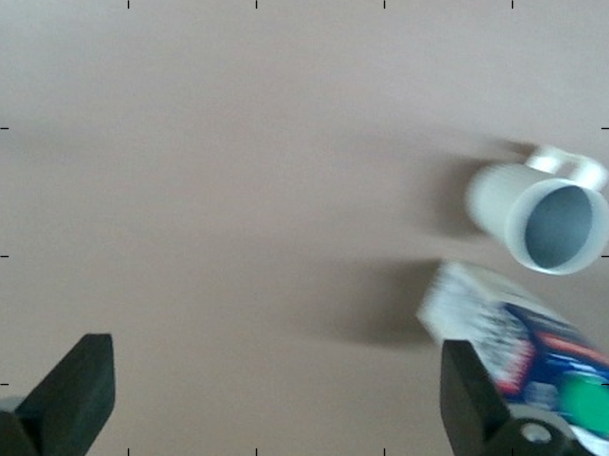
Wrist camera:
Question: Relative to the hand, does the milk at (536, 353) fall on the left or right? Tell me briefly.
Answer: Hmm, right.

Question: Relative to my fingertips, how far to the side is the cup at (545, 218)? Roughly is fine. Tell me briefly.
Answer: Estimate: 23 centimetres right.

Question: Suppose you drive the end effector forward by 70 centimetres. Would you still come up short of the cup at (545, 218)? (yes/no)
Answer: No

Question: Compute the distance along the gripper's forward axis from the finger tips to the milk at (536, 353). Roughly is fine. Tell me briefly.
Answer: Roughly 22 centimetres.

